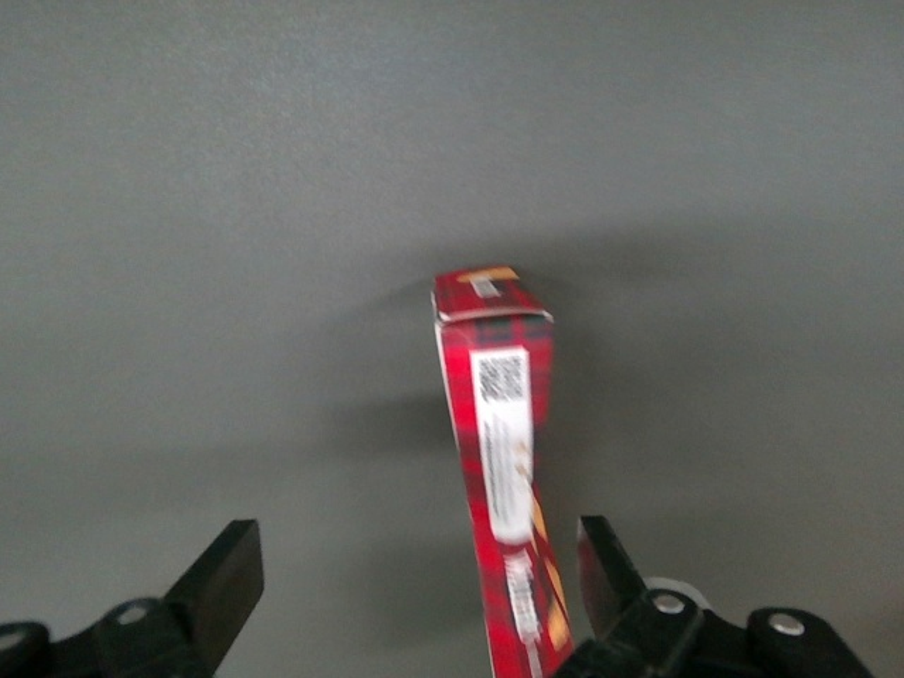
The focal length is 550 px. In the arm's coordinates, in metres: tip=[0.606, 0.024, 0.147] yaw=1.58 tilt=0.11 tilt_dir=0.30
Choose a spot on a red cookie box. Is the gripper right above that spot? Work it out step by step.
Red cookie box: pixel (497, 466)
Spot straight below the gripper: (423, 371)
Offset right in the picture ≈ 0.029 m
Offset up in the picture ≈ -0.004 m
Picture right, in the arm's axes = (cos(yaw), sin(yaw)) = (cos(1.58), sin(1.58)) = (-0.009, 1.000)
Picture up, in the arm's axes = (-sin(yaw), cos(yaw)) = (-1.000, -0.009)
Move = offset right × picture right + offset up × picture up = 0.029 × (-0.009, 1.000) + (-0.004) × (-1.000, -0.009) = (0.004, 0.029) m
New position = tip + move = (0.606, 0.024) + (0.004, 0.029) = (0.610, 0.053) m
Length of the move = √(0.004² + 0.029²) = 0.029 m
Lined up (within 0.02 m)? 0.029 ≥ 0.02, so no
